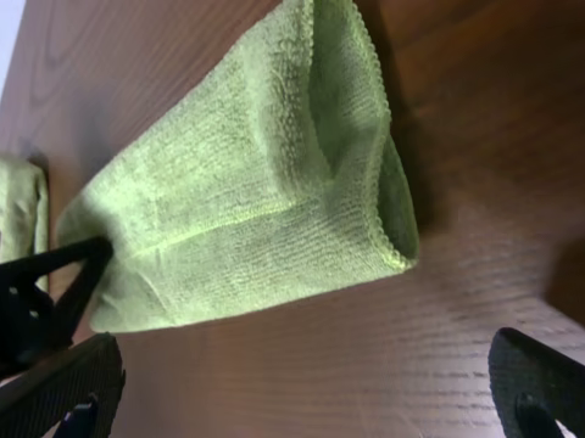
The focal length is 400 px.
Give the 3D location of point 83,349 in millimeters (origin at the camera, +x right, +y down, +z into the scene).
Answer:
(-45, 28, 85)

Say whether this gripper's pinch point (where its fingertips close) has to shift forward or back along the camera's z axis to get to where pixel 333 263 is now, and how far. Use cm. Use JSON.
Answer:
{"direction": "forward", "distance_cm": 3.7}

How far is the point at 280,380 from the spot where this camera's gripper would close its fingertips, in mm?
104

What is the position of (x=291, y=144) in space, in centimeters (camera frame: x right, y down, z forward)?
(0.0, -2.6, 13.9)

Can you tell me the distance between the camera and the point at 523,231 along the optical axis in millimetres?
107

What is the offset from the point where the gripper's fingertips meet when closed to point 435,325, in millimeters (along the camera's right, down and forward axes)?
(46, 0, 34)

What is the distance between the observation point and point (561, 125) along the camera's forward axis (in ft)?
0.322

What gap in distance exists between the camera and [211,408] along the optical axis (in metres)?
0.241

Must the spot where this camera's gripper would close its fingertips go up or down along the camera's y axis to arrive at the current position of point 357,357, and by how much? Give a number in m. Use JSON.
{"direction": "down", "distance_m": 0.020}

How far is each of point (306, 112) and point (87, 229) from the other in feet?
0.770

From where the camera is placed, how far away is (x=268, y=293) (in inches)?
6.56

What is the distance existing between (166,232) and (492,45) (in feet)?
0.599

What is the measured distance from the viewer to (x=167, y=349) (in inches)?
10.92

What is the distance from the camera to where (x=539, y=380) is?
7.2 cm

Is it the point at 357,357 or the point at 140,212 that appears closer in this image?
the point at 357,357

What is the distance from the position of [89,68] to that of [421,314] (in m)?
0.334

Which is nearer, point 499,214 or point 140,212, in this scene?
point 499,214

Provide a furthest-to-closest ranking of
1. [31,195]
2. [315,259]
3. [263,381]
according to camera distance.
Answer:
[31,195] > [263,381] > [315,259]

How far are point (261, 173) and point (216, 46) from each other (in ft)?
0.278

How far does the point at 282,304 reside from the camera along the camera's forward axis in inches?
7.21

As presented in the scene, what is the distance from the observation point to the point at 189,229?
0.684ft

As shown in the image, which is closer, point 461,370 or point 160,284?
point 461,370

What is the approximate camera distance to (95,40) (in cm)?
31.6

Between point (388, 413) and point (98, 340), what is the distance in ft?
0.352

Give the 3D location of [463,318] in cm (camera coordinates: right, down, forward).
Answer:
(5.3, 3.1, 12.2)

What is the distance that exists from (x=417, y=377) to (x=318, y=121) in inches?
3.84

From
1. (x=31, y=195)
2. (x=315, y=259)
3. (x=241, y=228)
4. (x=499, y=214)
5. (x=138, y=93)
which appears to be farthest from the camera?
(x=31, y=195)
